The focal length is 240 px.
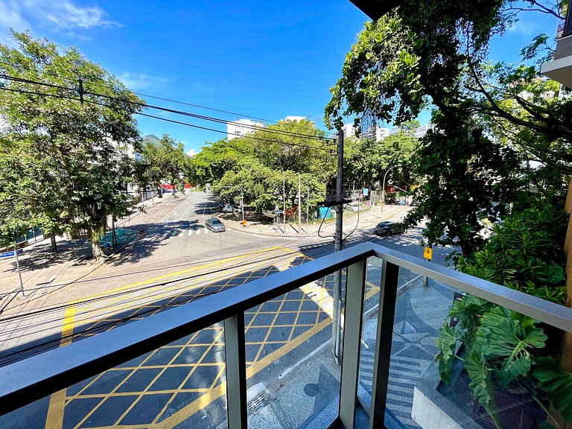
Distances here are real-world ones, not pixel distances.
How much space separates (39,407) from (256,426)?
2.69 metres

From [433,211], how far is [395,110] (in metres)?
1.87

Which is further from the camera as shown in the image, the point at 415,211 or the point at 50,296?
the point at 50,296

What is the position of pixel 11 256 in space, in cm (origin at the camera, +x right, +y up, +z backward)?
(-1091, -167, -938)

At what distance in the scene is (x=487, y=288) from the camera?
734 mm

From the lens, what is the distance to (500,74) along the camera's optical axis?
179 inches

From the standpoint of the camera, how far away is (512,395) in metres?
1.21

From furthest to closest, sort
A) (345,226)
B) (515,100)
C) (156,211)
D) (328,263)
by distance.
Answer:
(156,211)
(345,226)
(515,100)
(328,263)

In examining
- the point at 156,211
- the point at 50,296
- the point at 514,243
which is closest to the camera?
the point at 514,243

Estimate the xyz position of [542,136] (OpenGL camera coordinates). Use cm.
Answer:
(473, 143, -435)

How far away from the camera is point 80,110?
7055mm

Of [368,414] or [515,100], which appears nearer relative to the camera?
[368,414]

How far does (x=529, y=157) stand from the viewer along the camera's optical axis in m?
4.84

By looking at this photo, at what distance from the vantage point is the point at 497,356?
4.02 ft

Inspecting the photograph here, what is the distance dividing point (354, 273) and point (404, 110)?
362 centimetres

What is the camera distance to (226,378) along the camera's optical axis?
31.6 inches

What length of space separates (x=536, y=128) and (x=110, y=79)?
11.0 m

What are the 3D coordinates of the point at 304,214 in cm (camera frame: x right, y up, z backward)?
(133, -3, -1653)

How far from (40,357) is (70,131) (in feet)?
31.8

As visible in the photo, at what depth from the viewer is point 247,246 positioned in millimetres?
11141

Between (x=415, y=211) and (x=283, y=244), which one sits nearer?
(x=415, y=211)

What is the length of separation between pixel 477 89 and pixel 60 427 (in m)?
6.37

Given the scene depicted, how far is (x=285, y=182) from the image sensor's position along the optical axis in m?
13.9
